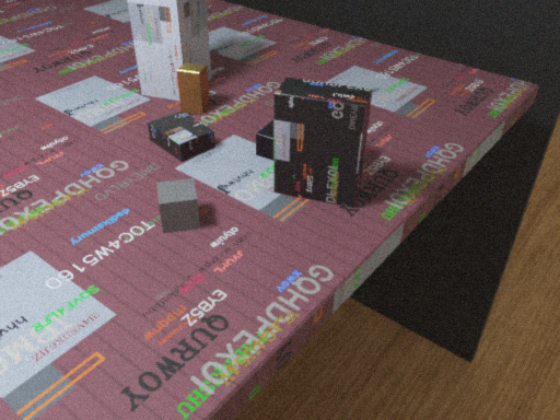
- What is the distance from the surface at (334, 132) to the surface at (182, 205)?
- ~15.0 cm
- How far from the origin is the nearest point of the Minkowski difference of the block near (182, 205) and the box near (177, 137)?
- ~8.3 cm
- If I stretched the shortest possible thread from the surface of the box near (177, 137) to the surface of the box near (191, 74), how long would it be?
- ~3.6 cm
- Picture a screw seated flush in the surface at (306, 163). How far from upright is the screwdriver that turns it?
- ~90°
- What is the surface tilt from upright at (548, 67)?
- ~0°
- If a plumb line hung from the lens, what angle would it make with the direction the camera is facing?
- ~53°
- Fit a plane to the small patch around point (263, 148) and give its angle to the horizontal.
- ~90°
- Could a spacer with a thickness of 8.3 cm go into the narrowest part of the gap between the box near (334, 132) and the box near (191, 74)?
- Yes
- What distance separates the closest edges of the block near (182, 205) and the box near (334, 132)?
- ~7.9 cm
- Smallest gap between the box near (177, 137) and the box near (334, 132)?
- ~9.3 cm
